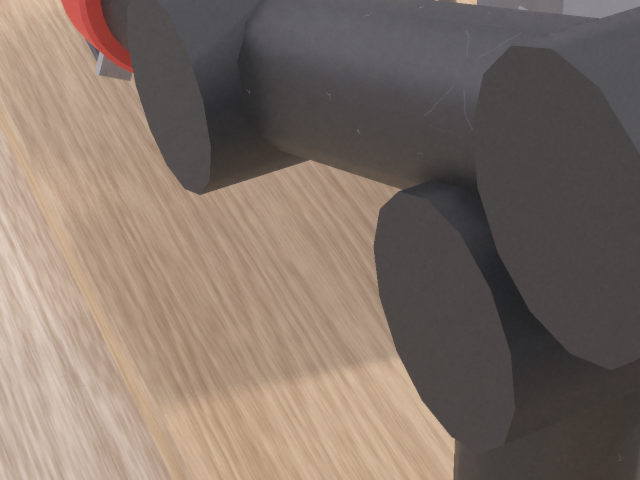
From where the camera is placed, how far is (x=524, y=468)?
477 millimetres

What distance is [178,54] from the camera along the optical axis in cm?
55.6

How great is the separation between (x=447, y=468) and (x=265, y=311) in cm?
13.6

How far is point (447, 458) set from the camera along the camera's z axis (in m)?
0.681

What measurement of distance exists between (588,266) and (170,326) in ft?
1.365

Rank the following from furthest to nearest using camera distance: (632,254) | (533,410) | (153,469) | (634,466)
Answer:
(153,469)
(634,466)
(533,410)
(632,254)

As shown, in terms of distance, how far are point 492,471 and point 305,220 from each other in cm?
34.8

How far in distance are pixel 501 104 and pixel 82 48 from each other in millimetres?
623

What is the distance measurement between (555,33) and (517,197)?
4.3 centimetres

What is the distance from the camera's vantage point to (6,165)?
2.261 meters

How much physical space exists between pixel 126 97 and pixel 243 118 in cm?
37.3

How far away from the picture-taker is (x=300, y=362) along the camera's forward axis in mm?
732

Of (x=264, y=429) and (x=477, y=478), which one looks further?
(x=264, y=429)

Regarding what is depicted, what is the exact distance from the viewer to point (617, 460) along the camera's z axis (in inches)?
18.88

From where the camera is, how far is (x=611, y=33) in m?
0.353

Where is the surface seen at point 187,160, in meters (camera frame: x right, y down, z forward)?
(-0.050, -0.030, 0.587)

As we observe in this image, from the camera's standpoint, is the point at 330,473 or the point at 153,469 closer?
the point at 330,473

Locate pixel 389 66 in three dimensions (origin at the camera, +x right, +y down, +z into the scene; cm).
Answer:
(2.1, -5.2, 46.2)

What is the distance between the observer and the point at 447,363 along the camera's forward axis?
0.455 m

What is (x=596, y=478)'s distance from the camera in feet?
1.574

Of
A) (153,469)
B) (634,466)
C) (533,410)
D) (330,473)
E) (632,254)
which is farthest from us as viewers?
(153,469)

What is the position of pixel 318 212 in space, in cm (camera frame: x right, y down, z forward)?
(-0.1, -1.5, 82.4)
